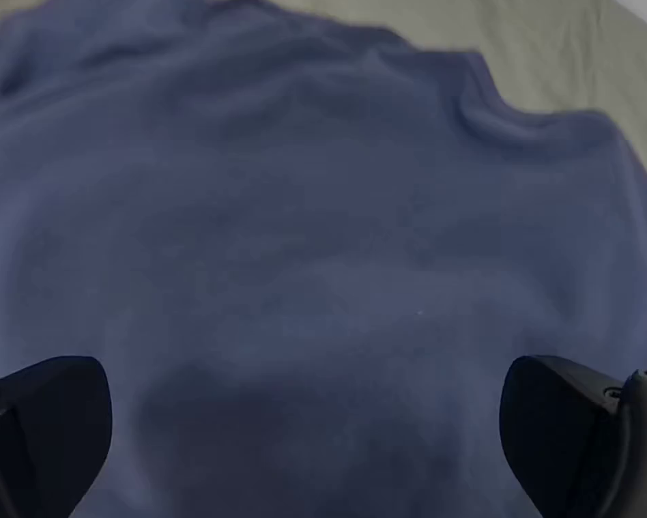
What's the camera depth reading for the surface at (x=523, y=279)? Answer in m. 0.18 m
which is nearer, the surface at (x=467, y=501) or the surface at (x=259, y=148) The surface at (x=467, y=501)
Compute the depth of the surface at (x=295, y=395) in camera coordinates. Answer in m. 0.14 m
For this image, is the surface at (x=229, y=138) less than 0.43 m away from the camera? True or false? True
How much distance separates the camera from the surface at (x=343, y=87)? Answer in m. 0.20 m
